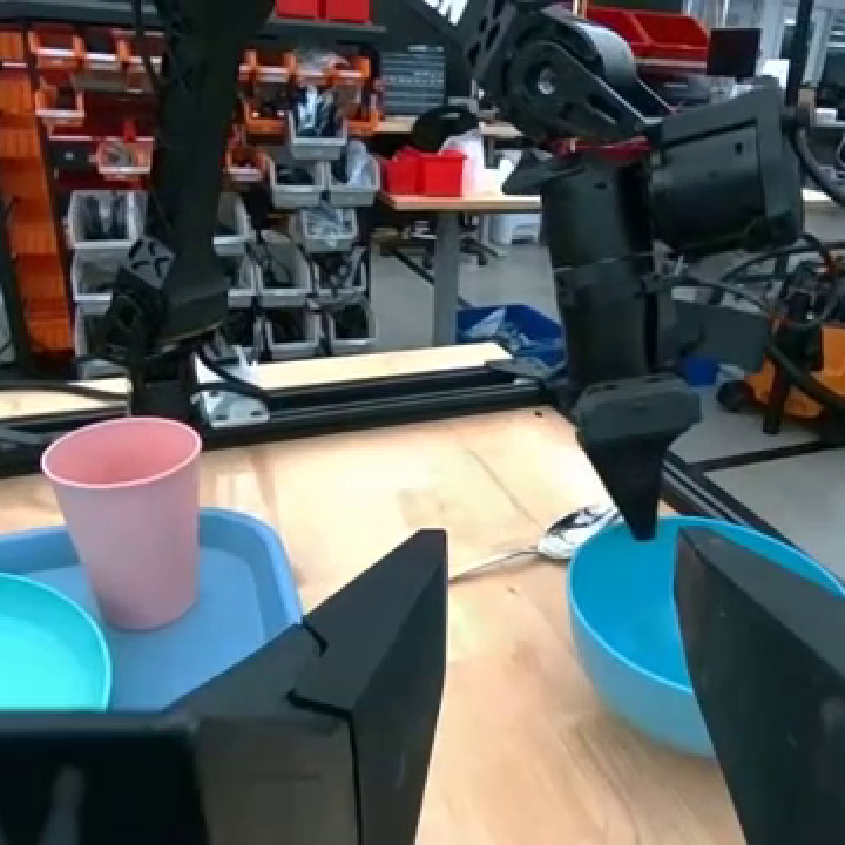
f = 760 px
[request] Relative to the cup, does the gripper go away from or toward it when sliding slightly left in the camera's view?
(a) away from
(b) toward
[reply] (b) toward
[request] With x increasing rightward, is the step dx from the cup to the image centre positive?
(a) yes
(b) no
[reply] (a) yes
